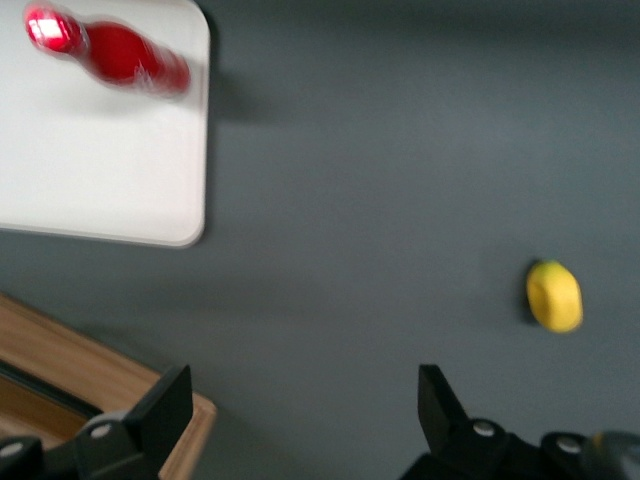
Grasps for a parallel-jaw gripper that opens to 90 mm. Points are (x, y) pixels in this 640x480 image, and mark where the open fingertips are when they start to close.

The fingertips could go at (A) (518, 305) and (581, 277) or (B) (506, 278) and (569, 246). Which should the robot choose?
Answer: A

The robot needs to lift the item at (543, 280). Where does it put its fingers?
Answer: [[523, 321], [576, 264]]

